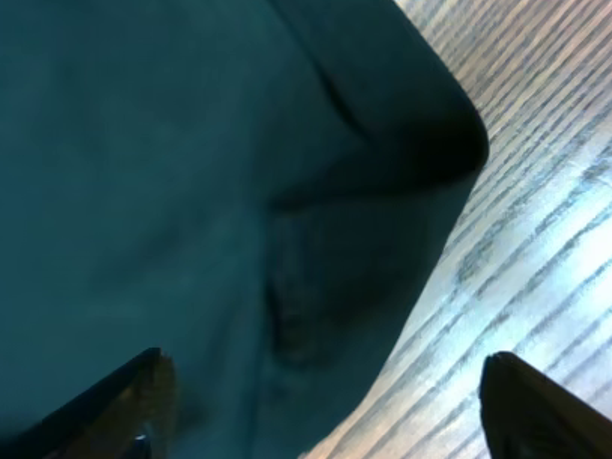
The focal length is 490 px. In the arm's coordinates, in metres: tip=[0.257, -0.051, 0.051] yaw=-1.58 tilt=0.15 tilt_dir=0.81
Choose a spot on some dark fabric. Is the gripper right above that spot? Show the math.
Dark fabric: at (169, 131)
Where the gripper would land: (349, 247)
Error right in the image ≈ -0.056 m
Error up in the image ≈ 0.034 m
Image right, in the arm's axes = (cos(yaw), sin(yaw)) = (cos(-1.58), sin(-1.58)) = (-0.009, -1.000)
Image up, in the arm's axes = (-sin(yaw), cos(yaw)) = (1.000, -0.009)
Move = error right * image right + error up * image up = -0.056 * (-0.009, -1.000) + 0.034 * (1.000, -0.009) = (0.035, 0.056) m
Goal = tip + move = (0.257, -0.051) + (0.035, 0.056) = (0.292, 0.005) m
Distance to move = sqrt(0.035^2 + 0.056^2) = 0.066 m
Lined up (within 0.02 m)? 0.066 >= 0.02, so no
